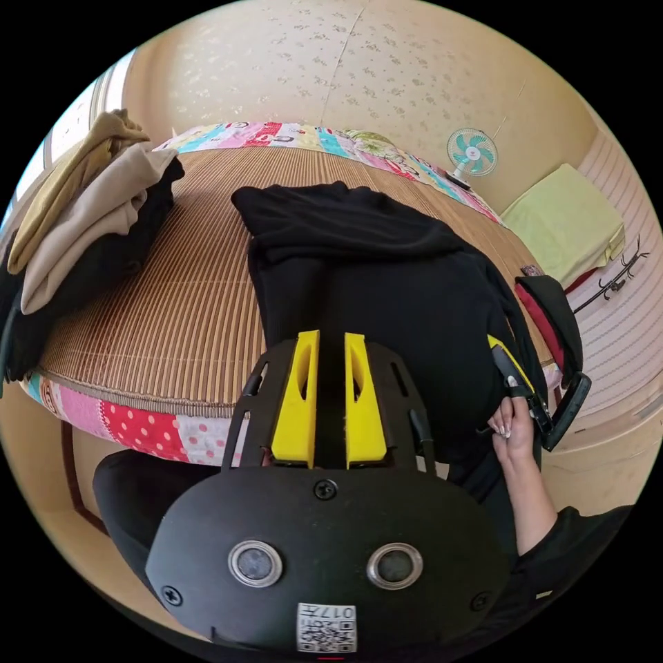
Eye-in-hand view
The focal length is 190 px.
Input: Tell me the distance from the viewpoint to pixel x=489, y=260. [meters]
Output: That's 0.374 meters.
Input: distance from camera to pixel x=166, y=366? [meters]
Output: Depth: 0.146 meters.
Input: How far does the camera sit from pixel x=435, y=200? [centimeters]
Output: Pixel x=435, y=200 sits about 58.5 centimeters away.
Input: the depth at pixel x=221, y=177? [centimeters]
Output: The depth is 32.6 centimeters.
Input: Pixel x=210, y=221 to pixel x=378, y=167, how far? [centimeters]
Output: roughly 74.9 centimeters
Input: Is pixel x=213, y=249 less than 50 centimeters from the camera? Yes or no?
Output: yes
